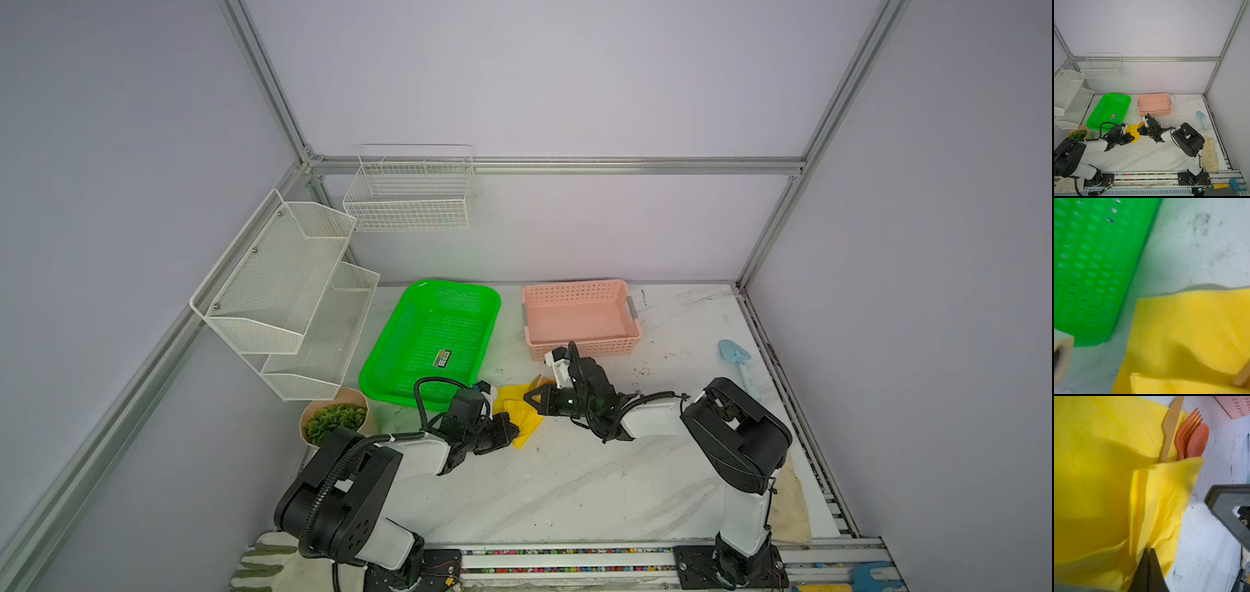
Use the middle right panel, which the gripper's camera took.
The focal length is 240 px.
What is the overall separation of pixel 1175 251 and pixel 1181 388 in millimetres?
108

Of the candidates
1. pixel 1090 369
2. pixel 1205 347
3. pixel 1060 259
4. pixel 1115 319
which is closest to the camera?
pixel 1205 347

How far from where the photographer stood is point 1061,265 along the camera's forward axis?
0.19m

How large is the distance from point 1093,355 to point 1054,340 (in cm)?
14.9

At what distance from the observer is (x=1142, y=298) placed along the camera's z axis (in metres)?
0.22

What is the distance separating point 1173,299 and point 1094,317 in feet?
0.29

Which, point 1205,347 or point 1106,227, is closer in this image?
point 1205,347

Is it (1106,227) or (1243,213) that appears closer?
(1243,213)

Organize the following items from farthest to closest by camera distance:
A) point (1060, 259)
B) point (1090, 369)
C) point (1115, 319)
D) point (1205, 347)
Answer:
1. point (1090, 369)
2. point (1115, 319)
3. point (1060, 259)
4. point (1205, 347)

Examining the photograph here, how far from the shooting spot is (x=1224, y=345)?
5.12 inches

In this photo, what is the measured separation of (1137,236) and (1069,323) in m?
0.09

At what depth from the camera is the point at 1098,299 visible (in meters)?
0.22

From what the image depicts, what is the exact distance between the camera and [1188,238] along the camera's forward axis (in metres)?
0.19

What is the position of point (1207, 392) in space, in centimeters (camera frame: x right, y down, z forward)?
(2.9, 4.8, 11.8)

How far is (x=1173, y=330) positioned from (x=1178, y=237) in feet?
0.24

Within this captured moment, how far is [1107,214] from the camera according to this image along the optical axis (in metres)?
0.20

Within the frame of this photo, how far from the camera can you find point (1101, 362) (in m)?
0.26

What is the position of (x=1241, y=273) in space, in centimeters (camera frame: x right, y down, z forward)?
(5.3, -1.2, 13.8)

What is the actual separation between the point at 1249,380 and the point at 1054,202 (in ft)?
0.53

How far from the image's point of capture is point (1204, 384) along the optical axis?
0.389ft

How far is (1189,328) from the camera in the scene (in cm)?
15.2

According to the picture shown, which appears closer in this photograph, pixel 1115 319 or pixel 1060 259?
pixel 1060 259

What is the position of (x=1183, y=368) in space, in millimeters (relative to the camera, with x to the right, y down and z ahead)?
(21, 45, 149)
